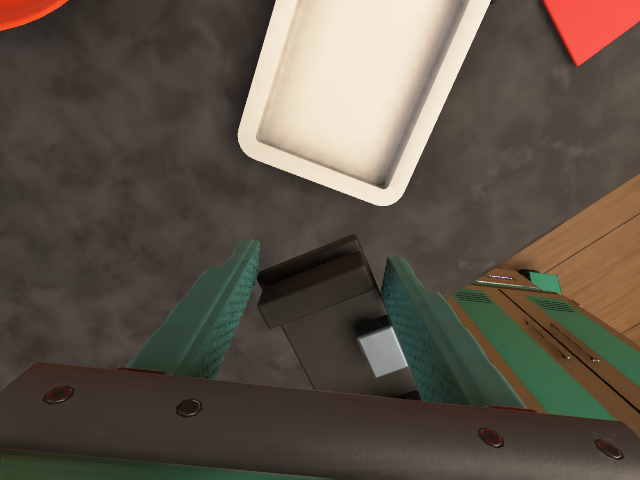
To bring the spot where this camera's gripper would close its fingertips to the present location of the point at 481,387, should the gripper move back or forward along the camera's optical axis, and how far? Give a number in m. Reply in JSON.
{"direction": "back", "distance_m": 0.108}

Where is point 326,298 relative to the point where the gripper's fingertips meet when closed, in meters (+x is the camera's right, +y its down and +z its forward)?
(0.002, 0.014, -0.029)

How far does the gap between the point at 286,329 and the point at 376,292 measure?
2.26 inches

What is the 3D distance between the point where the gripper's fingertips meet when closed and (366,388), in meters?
0.083

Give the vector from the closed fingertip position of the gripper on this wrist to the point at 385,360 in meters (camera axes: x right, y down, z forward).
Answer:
(0.036, 0.052, -0.009)

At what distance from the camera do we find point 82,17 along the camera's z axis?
340 mm

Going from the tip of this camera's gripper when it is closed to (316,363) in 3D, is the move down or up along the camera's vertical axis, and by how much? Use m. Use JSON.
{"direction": "down", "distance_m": 0.060}

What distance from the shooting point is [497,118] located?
14.56 inches

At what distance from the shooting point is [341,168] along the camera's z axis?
0.382 metres

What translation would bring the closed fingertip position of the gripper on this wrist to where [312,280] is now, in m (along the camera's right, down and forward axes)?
(-0.005, 0.005, -0.028)

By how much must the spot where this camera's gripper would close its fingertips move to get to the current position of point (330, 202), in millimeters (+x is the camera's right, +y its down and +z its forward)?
(11, -58, 189)

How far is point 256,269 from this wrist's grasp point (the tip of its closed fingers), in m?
0.038

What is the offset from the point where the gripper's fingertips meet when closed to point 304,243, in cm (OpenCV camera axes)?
(-1.9, -1.2, 20.4)

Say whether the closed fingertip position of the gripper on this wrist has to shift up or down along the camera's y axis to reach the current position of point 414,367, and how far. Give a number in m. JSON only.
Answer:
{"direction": "down", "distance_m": 0.034}

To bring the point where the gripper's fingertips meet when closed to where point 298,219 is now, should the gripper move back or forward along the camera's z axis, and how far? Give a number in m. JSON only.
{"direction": "forward", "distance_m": 0.195}

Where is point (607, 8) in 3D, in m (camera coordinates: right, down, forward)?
(0.271, -0.218, 0.332)

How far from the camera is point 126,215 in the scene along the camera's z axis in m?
0.400

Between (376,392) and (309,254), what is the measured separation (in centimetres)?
10.0

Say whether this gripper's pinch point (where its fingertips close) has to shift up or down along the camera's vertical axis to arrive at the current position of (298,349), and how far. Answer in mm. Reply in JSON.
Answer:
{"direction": "down", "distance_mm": 50}

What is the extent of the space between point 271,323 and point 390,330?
6.5 centimetres
